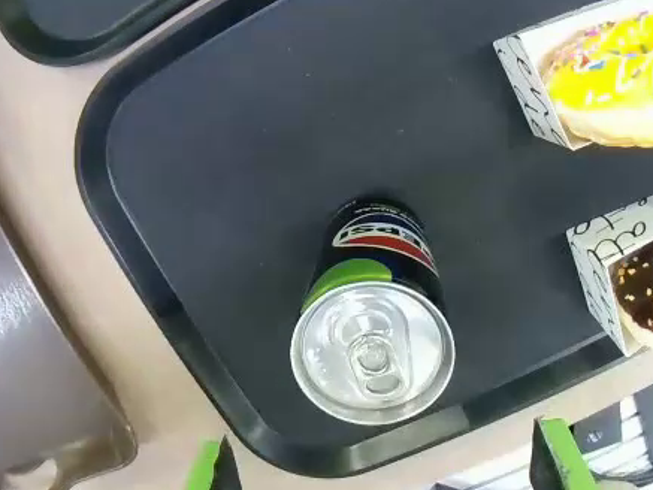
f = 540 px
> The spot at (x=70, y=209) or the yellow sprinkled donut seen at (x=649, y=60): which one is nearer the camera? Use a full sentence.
Of the spot at (x=70, y=209) and the yellow sprinkled donut seen at (x=649, y=60), the shallower in depth is the yellow sprinkled donut seen at (x=649, y=60).
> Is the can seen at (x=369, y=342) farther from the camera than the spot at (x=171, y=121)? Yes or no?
no
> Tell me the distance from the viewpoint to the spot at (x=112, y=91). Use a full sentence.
In this image, the depth of the spot at (x=112, y=91) is roughly 258 mm.
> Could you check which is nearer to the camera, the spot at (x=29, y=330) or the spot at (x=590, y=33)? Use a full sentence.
Looking at the spot at (x=29, y=330) and the spot at (x=590, y=33), the camera sits closer to the spot at (x=590, y=33).
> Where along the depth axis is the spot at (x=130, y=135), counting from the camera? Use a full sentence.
The estimated depth of the spot at (x=130, y=135) from the camera is 268 mm.
